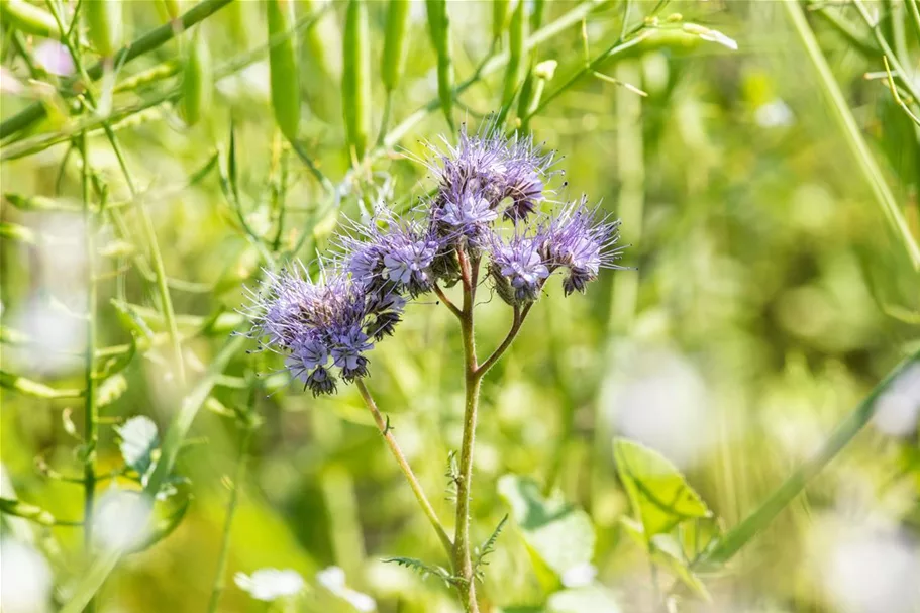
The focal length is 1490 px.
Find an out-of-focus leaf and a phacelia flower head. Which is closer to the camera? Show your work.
Out-of-focus leaf: pixel (548, 528), depth ~ 41.7 cm
Phacelia flower head: pixel (322, 325), depth ~ 35.4 cm
Comparison: 35.4 < 41.7
Closer: phacelia flower head
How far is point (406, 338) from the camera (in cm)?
57.9
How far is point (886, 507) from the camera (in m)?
0.50
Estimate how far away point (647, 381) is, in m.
0.62
